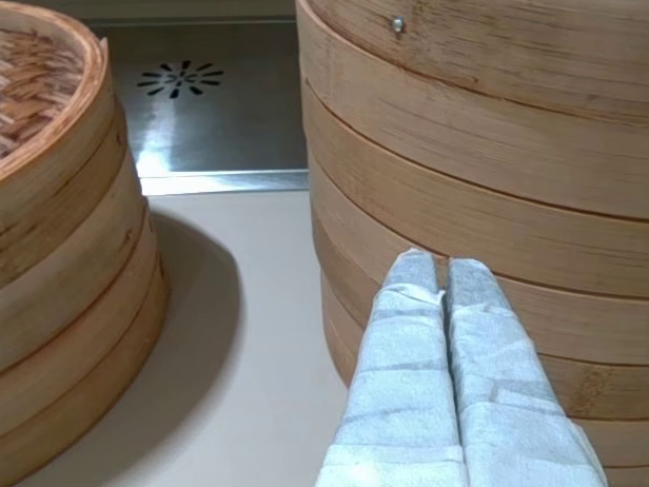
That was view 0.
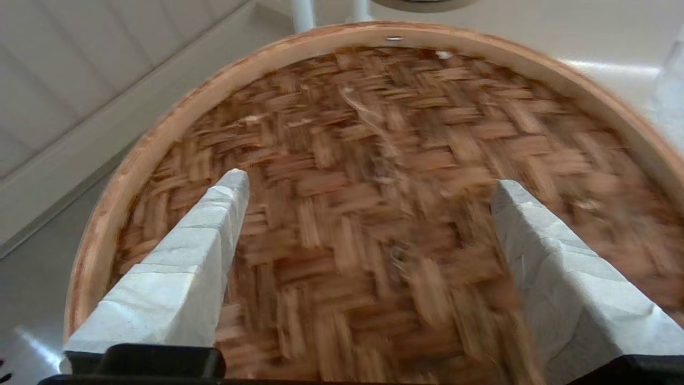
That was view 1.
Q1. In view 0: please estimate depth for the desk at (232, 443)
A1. 33.2 cm.

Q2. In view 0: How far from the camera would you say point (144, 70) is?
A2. 68.5 cm.

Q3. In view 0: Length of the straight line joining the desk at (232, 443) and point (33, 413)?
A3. 9.0 cm.

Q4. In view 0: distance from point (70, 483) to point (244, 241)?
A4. 19.2 cm.

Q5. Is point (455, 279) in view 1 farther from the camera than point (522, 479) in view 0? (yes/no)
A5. Yes.

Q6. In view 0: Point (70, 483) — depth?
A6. 32.0 cm.

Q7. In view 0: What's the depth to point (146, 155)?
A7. 57.2 cm.

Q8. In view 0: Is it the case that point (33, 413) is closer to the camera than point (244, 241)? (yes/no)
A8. Yes.

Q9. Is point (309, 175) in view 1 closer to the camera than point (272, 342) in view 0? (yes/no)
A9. Yes.

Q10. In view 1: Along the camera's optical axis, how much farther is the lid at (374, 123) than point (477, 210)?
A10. 3.4 cm.

